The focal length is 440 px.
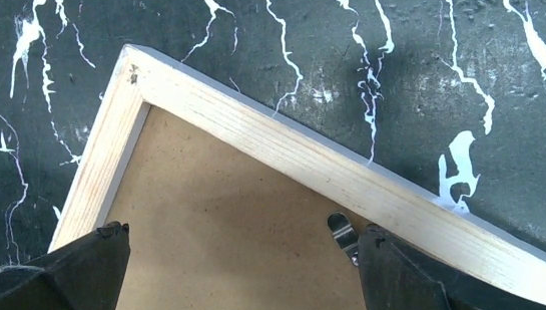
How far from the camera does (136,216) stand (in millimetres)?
174

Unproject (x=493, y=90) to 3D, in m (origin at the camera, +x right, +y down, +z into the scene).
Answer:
(0.075, -0.022, 0.150)

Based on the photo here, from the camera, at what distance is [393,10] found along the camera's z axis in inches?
6.04

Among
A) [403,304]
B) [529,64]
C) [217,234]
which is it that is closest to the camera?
[403,304]

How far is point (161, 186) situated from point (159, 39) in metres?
0.057

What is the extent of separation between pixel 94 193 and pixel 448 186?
0.134m

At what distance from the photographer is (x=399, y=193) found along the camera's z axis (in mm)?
147

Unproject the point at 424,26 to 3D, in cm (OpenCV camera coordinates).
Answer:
(5.2, -4.4, 15.2)

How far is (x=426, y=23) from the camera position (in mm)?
152

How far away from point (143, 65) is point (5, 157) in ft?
0.299

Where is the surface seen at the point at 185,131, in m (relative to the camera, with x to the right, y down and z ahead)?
(-0.033, -0.009, 0.165)

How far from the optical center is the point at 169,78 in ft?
0.508

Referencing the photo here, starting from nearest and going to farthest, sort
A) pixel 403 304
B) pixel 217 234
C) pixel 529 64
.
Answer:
pixel 403 304
pixel 529 64
pixel 217 234

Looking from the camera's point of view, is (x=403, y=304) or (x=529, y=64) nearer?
(x=403, y=304)

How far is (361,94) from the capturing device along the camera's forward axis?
0.159 m

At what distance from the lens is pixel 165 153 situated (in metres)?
0.168

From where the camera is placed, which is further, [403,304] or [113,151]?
[113,151]

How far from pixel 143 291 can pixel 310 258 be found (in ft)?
0.237

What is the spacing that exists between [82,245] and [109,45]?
0.094m

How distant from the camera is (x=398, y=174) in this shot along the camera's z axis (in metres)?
0.160

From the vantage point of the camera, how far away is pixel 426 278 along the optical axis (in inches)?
3.64

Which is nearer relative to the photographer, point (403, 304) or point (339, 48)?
point (403, 304)

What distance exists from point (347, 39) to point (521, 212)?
0.086m
